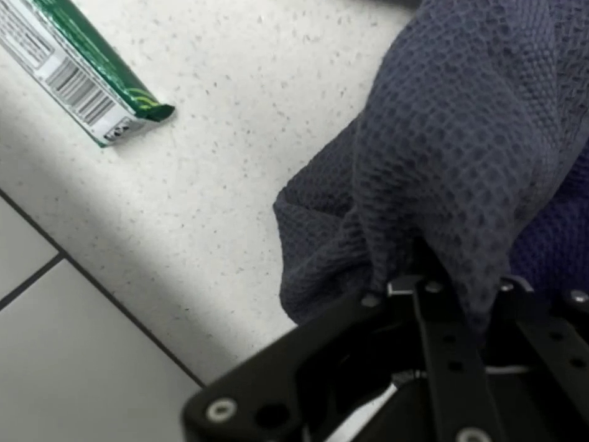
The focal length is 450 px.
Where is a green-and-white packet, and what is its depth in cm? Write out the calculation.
Position in the image: (92, 81)
Edges: (40, 85), (96, 30)
Apparent span = √((96 - 40)² + (85 - 30)²) = 78 px
Real span ≈ 4.3 cm
Depth = focal length · real span / apparent span = 450 · 4.3 / 78 = 24.8 cm
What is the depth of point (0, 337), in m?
0.283
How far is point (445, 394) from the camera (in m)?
0.078
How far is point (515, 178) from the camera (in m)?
0.124
